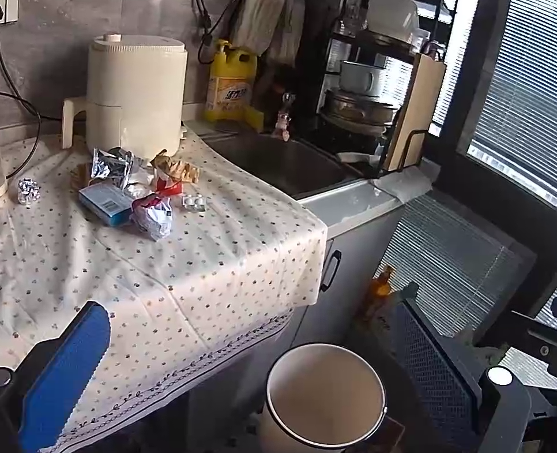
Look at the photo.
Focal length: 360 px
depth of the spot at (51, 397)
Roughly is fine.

Approximately 7 centimeters

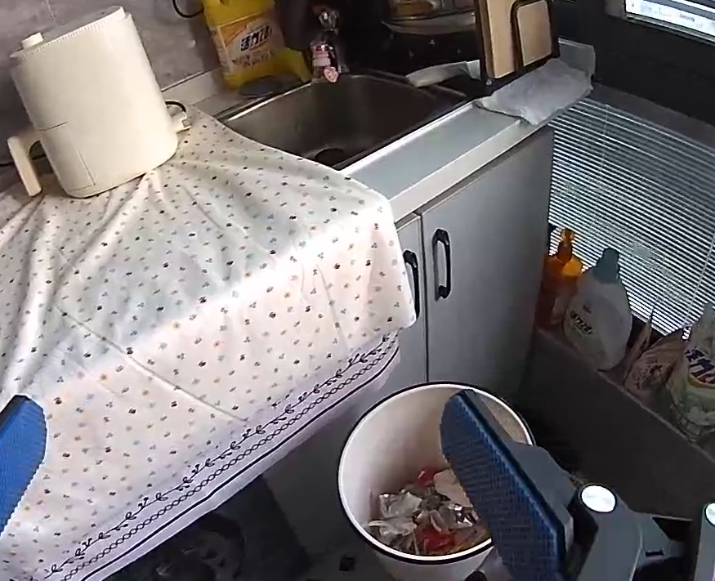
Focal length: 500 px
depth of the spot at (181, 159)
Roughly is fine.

Approximately 73 centimeters

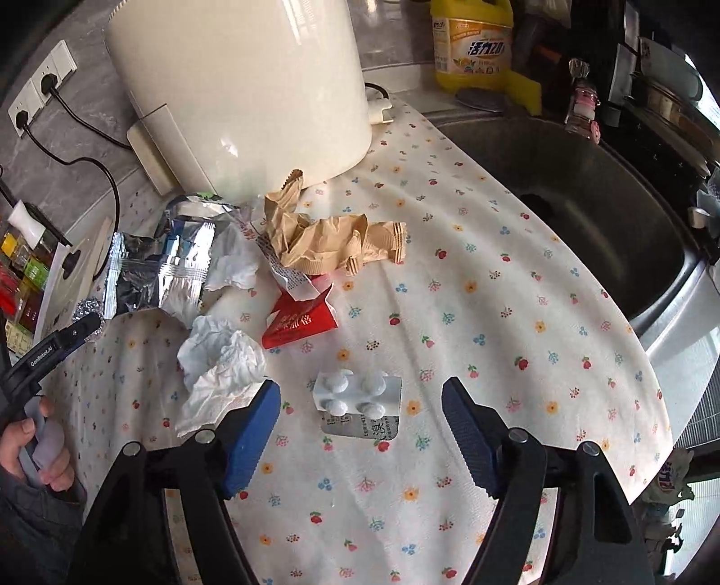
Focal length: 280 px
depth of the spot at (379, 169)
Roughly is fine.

Approximately 23 centimeters

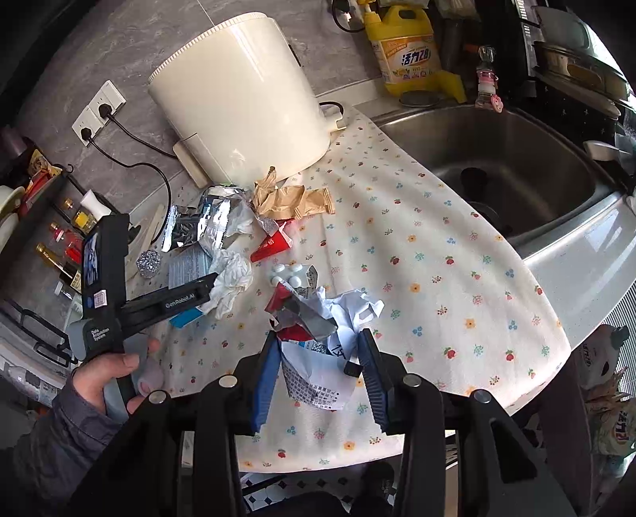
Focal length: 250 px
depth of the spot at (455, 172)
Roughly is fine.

Approximately 42 centimeters

